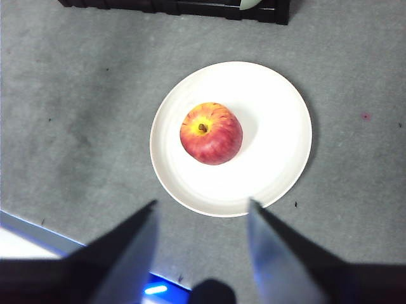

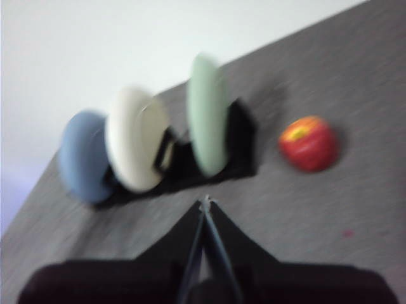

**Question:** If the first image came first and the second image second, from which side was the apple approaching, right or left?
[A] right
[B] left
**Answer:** [B] left

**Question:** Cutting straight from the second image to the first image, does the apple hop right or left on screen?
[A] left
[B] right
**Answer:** [A] left

